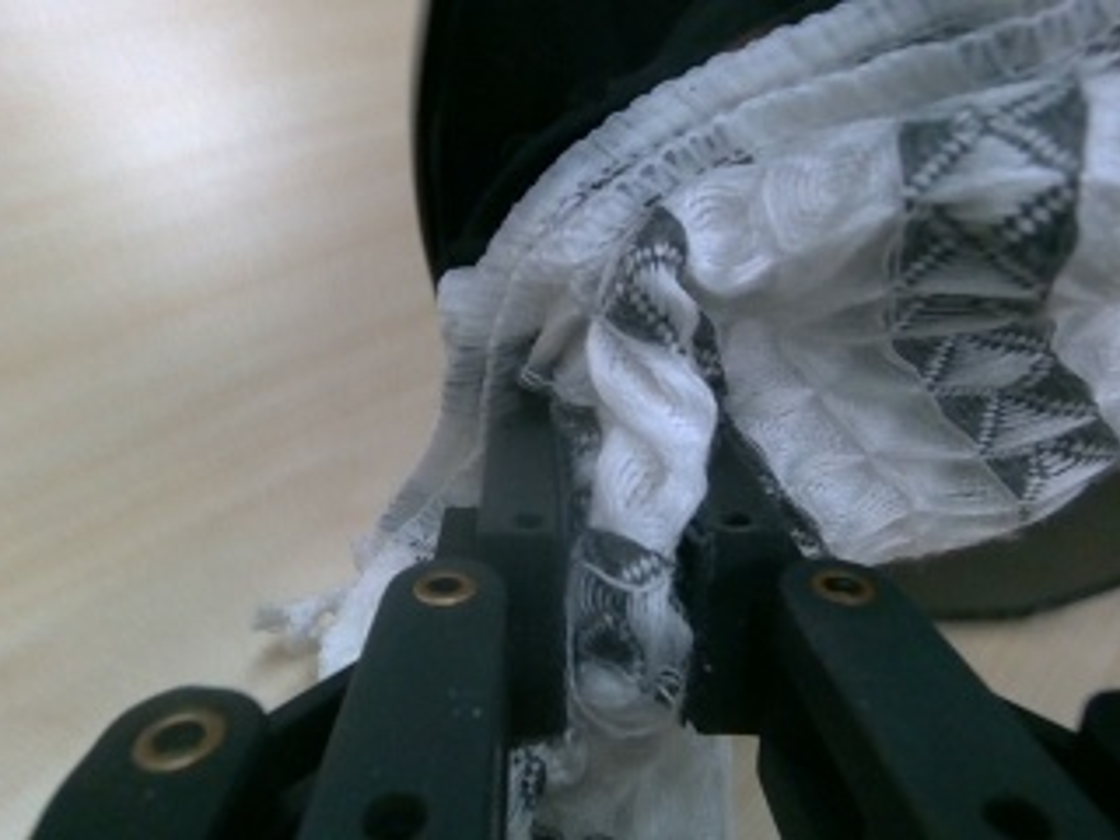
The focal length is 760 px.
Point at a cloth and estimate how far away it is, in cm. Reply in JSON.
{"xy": [845, 253], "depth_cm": 8.0}
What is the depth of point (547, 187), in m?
0.09
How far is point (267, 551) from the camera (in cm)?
16.0
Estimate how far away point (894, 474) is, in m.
0.09
